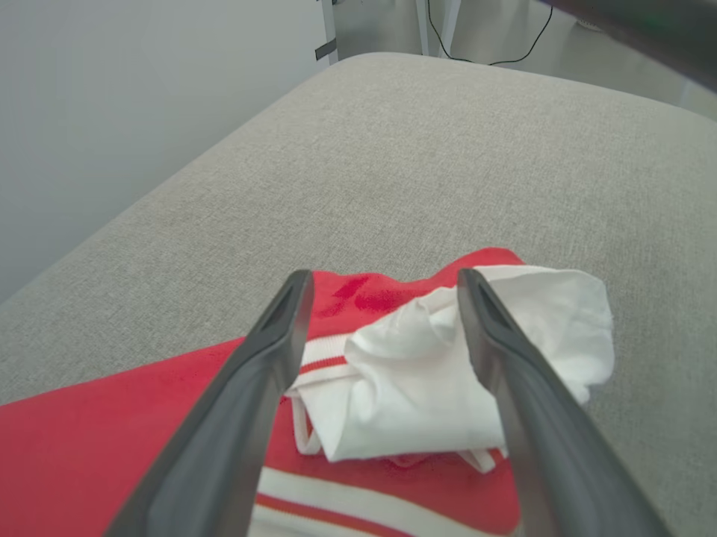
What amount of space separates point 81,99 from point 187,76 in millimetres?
137

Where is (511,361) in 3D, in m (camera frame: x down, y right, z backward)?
(0.019, 0.031, -0.074)

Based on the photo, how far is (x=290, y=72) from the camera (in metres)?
0.64

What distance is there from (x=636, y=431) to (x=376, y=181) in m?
0.22

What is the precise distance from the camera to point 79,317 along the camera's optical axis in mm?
229

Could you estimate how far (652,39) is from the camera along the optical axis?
7.8 cm

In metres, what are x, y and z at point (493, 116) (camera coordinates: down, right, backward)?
(-0.147, 0.130, -0.342)

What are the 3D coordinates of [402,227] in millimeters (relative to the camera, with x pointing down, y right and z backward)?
(-28, 31, -251)

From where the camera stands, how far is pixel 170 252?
0.26m

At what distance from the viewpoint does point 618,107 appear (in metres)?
0.34

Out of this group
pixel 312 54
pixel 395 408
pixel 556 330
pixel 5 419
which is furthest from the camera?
pixel 312 54

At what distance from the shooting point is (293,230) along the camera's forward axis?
0.26 meters

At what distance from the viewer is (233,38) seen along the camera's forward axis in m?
0.52

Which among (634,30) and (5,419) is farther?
(5,419)

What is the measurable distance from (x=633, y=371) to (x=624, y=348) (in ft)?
0.04

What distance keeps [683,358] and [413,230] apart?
0.17 metres

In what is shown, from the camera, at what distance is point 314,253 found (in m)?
0.24

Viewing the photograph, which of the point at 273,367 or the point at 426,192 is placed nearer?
the point at 273,367

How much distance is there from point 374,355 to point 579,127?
326mm

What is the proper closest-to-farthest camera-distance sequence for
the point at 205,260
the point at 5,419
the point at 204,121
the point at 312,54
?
1. the point at 5,419
2. the point at 205,260
3. the point at 204,121
4. the point at 312,54

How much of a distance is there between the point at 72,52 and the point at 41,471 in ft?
1.38

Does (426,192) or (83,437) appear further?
(426,192)

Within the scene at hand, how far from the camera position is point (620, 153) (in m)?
0.30
